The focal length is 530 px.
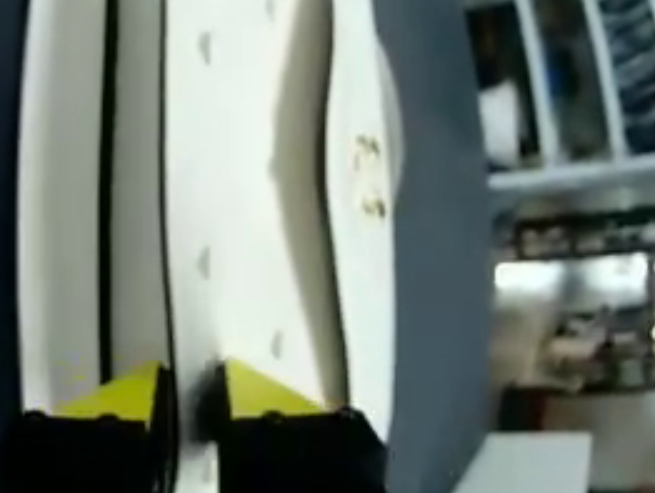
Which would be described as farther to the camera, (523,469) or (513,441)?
(513,441)

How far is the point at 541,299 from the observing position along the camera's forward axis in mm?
4244

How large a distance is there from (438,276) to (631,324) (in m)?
4.252

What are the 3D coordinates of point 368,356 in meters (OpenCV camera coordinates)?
(0.015, 0.036, 0.174)

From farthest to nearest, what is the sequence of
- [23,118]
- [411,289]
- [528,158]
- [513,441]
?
[528,158] > [513,441] > [411,289] > [23,118]

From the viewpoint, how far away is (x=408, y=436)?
39.0 centimetres

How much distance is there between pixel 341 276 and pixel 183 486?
0.237ft

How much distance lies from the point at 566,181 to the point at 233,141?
7.995 feet

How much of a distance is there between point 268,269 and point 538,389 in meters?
4.729

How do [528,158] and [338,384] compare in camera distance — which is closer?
[338,384]

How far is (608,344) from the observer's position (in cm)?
396.5

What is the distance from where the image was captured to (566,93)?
264.9cm

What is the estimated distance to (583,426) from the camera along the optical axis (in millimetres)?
3996

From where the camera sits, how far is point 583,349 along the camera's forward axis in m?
4.091

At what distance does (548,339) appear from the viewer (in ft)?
13.985

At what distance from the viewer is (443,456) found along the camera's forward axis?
18.89 inches

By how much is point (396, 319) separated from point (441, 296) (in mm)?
108

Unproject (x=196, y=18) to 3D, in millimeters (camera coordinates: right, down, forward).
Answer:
(-28, -51, 108)

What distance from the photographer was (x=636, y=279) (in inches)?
151.83

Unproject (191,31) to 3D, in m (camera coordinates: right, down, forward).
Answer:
(-0.029, -0.047, 0.107)

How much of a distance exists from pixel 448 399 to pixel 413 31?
33.1 centimetres

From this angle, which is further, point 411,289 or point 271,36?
point 411,289

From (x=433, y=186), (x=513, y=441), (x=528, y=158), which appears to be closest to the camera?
(x=433, y=186)
